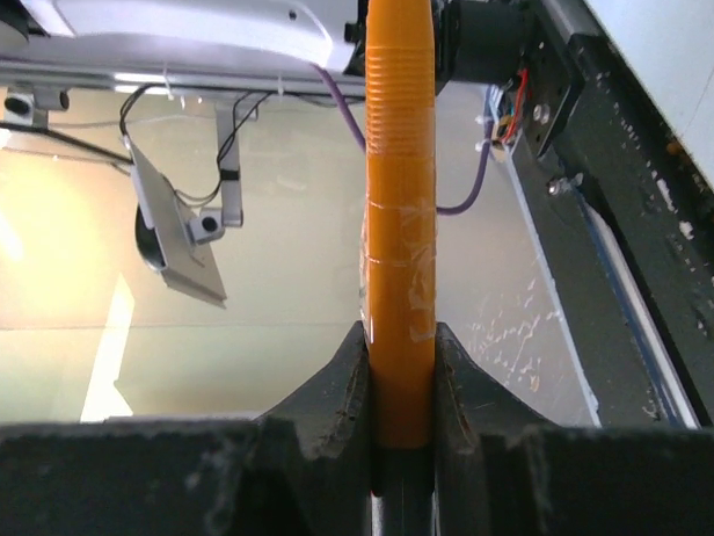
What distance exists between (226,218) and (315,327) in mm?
882

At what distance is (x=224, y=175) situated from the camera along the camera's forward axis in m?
0.814

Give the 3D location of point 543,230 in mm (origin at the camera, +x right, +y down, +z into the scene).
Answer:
(139, -28, 362)

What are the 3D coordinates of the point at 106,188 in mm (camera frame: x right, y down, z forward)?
(-626, -200, 1315)

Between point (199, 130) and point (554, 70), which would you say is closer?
point (554, 70)

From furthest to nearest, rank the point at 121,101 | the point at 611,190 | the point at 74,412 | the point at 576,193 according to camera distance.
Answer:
the point at 74,412
the point at 121,101
the point at 576,193
the point at 611,190

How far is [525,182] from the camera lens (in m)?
0.393

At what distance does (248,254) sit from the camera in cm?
148.2

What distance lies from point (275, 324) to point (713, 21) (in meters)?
1.545

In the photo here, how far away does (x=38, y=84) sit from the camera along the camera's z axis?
733 millimetres

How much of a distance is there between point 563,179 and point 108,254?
4.583 feet

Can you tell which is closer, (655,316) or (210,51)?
(655,316)

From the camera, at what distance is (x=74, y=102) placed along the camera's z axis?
0.774 metres

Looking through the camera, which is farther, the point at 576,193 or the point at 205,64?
the point at 205,64

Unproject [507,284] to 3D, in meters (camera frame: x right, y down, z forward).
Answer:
(0.133, 0.015, 0.432)

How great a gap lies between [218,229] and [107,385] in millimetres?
1268

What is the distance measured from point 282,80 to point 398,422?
0.712 meters

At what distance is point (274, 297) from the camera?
159.1 cm

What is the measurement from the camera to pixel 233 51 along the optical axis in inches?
28.01

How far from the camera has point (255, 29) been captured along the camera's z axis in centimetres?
33.9

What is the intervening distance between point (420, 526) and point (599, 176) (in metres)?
0.261

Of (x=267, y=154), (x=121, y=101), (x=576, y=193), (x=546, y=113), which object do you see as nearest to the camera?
(x=576, y=193)

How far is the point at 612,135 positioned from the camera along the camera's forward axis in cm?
28.2
